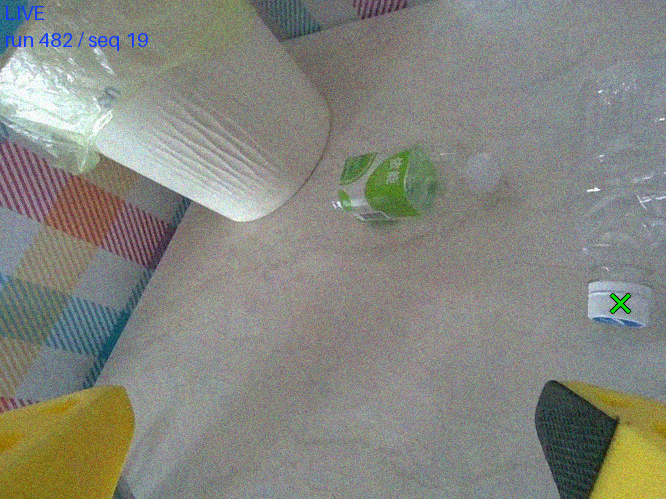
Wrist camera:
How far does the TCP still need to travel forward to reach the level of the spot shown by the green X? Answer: Around 13.0 centimetres
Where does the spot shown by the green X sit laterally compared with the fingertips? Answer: 16.7 centimetres to the right
